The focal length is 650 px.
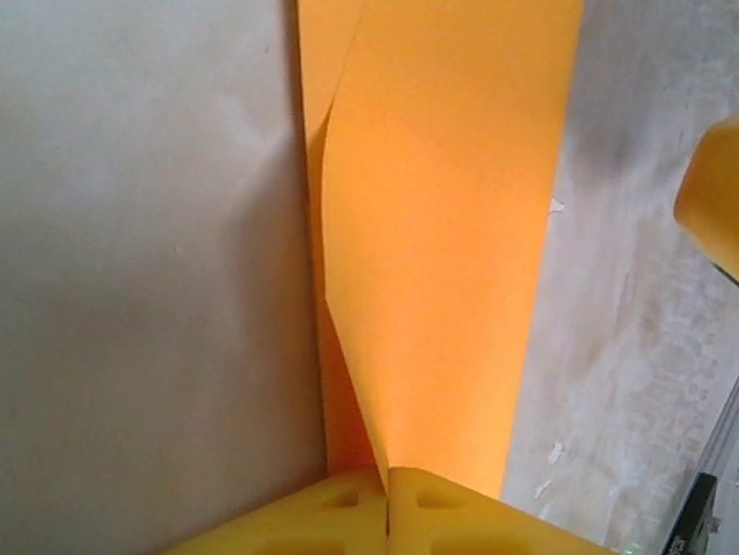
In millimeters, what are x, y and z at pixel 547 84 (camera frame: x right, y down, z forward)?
(35, -37, 124)

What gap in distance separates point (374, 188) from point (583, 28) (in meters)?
0.08

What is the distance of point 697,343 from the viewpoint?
32.1cm

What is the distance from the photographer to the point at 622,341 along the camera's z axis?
20.7 centimetres

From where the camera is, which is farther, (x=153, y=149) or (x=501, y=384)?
(x=501, y=384)

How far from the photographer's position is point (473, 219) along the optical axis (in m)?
0.11

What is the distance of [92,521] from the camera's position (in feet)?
0.21

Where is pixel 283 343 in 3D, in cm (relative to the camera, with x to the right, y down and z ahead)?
(-1.1, 0.8, 8.1)

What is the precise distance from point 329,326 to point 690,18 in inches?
7.31

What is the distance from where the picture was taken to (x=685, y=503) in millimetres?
385

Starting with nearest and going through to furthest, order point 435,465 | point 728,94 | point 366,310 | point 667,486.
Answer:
point 366,310 → point 435,465 → point 728,94 → point 667,486

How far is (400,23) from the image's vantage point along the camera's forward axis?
0.280 ft

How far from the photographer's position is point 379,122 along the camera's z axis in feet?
0.28

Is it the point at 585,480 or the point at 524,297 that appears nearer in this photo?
the point at 524,297

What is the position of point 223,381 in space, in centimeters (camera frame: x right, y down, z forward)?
(-1.7, 1.2, 7.4)

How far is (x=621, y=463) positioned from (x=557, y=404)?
87 millimetres

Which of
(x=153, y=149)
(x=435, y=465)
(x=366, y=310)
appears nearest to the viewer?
(x=153, y=149)

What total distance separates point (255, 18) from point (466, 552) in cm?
6.3

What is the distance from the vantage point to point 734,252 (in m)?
0.09

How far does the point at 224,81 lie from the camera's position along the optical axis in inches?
2.61

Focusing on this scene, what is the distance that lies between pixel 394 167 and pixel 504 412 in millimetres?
67

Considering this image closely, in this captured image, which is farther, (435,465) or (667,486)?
(667,486)

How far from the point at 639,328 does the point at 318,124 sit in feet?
0.58
